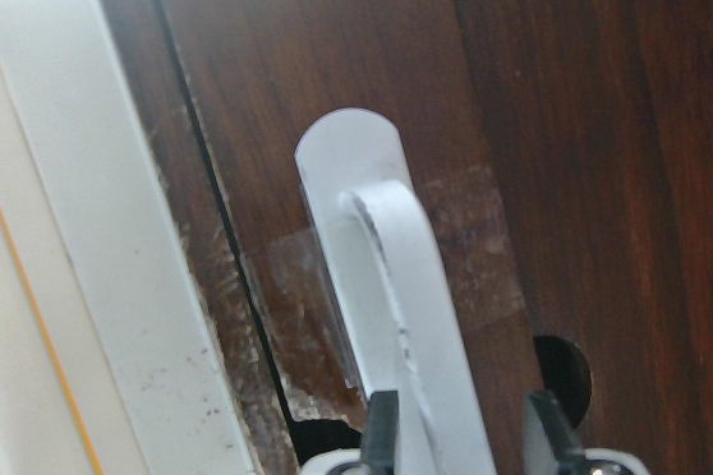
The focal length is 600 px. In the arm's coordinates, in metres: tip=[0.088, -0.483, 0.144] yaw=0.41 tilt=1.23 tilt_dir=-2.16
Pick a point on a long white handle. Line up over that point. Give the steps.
Long white handle: pixel (423, 347)
Going straight down, the gripper lands at: (462, 413)
Offset right in the image ≈ -0.007 m
Offset up in the image ≈ 0.022 m
Image right, in the arm's axes = (cos(yaw), sin(yaw)) = (cos(0.41), sin(0.41)) = (0.917, 0.399)
Image up, in the arm's axes = (-sin(yaw), cos(yaw)) = (-0.399, 0.917)
Move = offset right × image right + offset up × image up = -0.007 × (0.917, 0.399) + 0.022 × (-0.399, 0.917) = (-0.015, 0.017) m
New position = tip + move = (0.088, -0.483) + (-0.015, 0.017) = (0.073, -0.466) m
Distance to move = √((-0.015)² + 0.017²) = 0.023 m
Lined up already (within 0.02 m)? 0.023 ≥ 0.02, so no
